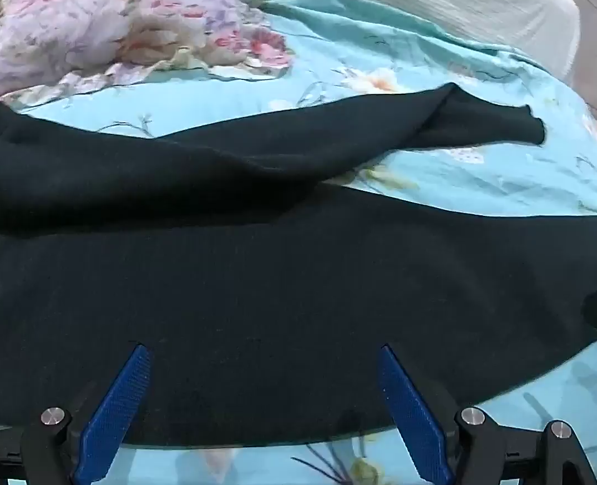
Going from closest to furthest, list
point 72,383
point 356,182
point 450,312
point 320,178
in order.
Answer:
point 72,383 < point 450,312 < point 320,178 < point 356,182

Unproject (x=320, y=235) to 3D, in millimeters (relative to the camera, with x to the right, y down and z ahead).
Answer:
(13, -4, 198)

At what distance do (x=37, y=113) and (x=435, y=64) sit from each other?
0.585 meters

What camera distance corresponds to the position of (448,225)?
0.224 metres

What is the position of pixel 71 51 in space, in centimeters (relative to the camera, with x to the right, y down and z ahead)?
(-25.9, -23.2, 29.1)

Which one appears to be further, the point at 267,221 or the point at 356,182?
the point at 356,182

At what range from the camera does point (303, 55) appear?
1.369ft

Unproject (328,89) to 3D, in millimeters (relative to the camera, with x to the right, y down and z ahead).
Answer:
(38, -175, 364)

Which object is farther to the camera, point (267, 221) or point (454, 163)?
point (454, 163)

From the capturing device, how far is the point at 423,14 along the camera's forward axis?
0.506 metres

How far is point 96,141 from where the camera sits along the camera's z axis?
0.190 m

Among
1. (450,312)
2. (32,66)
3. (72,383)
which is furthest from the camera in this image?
(32,66)

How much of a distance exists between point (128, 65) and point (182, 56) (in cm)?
6.6

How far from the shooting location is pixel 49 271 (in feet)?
0.480

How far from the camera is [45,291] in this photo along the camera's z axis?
0.138 m

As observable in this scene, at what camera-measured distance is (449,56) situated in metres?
0.493

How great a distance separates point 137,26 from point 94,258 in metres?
0.314

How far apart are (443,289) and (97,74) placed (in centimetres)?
40.4

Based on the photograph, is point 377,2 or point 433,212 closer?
point 433,212

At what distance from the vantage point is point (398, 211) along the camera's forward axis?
8.82 inches

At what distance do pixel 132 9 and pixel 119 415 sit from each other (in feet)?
1.383

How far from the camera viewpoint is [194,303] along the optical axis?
154 millimetres

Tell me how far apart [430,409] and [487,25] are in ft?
2.558
